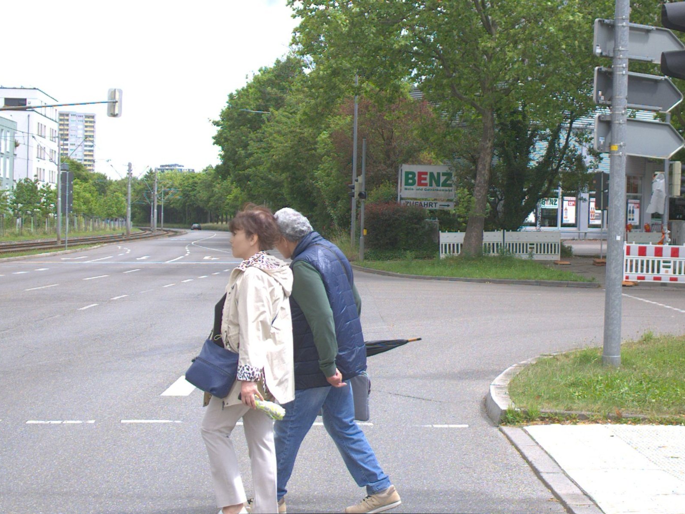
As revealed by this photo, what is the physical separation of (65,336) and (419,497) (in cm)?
1104

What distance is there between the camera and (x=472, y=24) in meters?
42.8

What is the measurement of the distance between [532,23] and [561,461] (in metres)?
33.5

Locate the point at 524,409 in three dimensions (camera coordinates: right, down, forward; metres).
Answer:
(1.37, 1.14, 11.06)

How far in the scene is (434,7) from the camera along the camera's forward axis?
46.4 meters

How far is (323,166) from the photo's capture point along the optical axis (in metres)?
65.1

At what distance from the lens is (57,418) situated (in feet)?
37.1

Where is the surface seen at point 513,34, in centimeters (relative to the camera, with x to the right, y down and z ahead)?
(546, -706, 4672)

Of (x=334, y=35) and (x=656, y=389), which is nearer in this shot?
(x=656, y=389)

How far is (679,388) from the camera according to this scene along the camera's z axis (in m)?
12.7

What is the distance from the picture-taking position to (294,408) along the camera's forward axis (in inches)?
282

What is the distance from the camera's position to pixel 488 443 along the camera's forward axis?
10396mm

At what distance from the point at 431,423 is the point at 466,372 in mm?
3644

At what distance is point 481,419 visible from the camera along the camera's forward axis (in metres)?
11.7

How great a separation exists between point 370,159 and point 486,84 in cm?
1381

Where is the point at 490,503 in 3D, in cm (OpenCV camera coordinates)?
(83, 137, 820)

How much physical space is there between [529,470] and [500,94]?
38.2 m

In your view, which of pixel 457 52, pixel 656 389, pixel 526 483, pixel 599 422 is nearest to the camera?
pixel 526 483

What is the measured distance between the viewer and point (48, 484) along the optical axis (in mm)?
8635

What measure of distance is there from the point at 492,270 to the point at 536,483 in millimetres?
32903

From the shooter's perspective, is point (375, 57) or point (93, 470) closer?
point (93, 470)

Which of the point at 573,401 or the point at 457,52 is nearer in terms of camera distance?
the point at 573,401

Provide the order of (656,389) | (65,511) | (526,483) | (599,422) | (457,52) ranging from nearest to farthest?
(65,511) < (526,483) < (599,422) < (656,389) < (457,52)
